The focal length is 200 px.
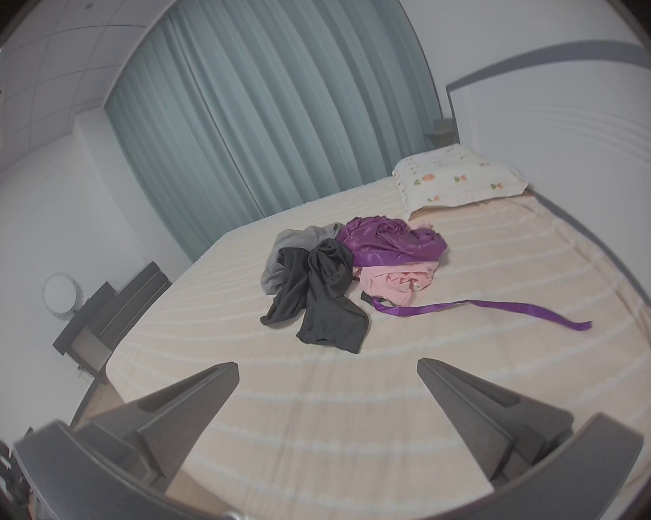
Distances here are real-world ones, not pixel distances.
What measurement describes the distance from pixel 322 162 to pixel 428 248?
136.3 cm

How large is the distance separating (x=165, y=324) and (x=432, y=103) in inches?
82.29

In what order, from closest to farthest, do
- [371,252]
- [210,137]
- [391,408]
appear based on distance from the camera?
[391,408]
[371,252]
[210,137]

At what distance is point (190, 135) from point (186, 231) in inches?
49.88

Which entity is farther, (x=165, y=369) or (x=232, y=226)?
(x=232, y=226)

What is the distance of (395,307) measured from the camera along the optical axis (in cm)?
35.4

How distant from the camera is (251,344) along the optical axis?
17.27 inches

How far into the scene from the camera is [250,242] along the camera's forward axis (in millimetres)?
1128

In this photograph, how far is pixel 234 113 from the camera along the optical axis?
1.32 m

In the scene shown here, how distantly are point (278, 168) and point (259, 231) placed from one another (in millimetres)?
679

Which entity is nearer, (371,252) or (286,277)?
(371,252)

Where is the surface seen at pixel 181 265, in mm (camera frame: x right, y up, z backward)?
(-2083, -70, -2440)

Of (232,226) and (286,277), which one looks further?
(232,226)

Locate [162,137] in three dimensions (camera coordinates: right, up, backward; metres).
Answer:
(-1.749, 1.341, -1.506)

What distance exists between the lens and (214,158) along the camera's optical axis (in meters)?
1.59

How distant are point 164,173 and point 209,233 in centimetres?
93.2

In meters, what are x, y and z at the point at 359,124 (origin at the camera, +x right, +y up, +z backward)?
(0.246, 0.992, -1.255)

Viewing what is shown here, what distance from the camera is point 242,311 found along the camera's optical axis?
56.4 centimetres

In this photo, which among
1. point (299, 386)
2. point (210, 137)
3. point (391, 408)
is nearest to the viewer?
point (391, 408)

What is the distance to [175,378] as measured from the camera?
16.40 inches

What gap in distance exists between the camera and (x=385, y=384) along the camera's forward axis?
25.9cm

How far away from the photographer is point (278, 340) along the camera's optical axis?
0.42m

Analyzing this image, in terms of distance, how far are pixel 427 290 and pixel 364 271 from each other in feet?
0.49
